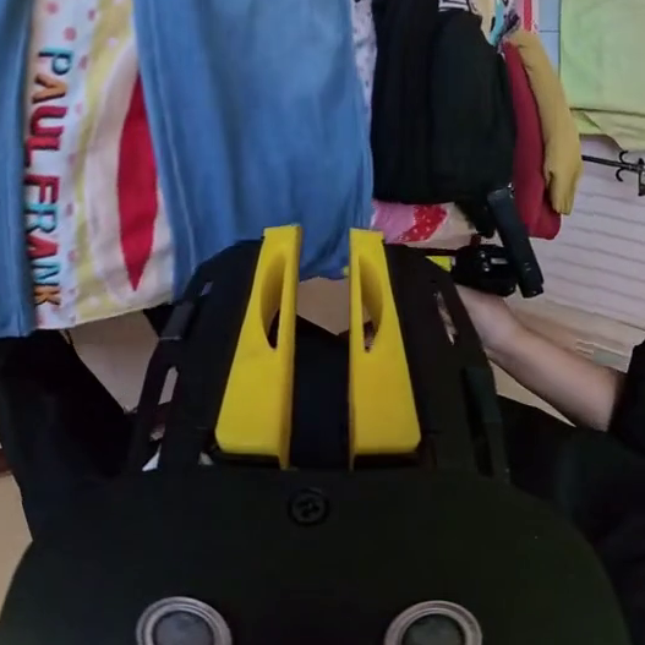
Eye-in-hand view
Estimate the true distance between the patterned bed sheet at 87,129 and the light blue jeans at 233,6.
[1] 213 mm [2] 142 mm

[2] 142 mm

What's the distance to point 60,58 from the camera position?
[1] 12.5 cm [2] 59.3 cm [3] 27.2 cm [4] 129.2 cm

[1] 12.5 cm

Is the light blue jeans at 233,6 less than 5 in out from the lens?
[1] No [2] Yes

[1] No

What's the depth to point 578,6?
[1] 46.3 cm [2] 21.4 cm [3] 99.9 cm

[3] 99.9 cm

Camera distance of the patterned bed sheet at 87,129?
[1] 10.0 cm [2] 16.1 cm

[2] 16.1 cm

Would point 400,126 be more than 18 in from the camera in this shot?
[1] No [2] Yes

[1] No

